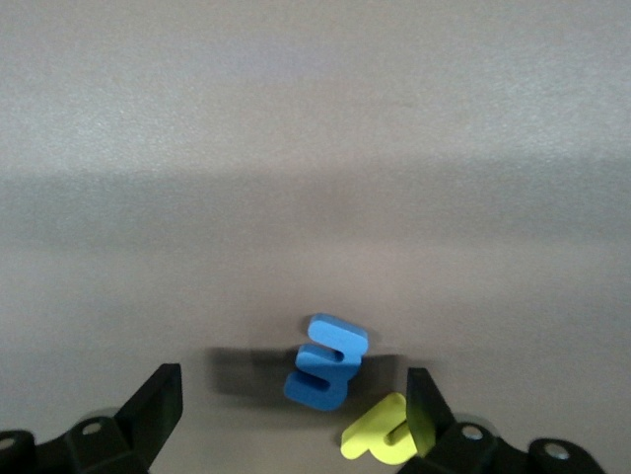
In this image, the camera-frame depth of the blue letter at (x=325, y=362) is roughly 14.8 centimeters.
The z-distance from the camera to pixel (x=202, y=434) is 16.8 centimeters.
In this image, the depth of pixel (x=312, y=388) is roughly 14.9 centimeters.
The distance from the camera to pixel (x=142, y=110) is 14.1 centimeters.
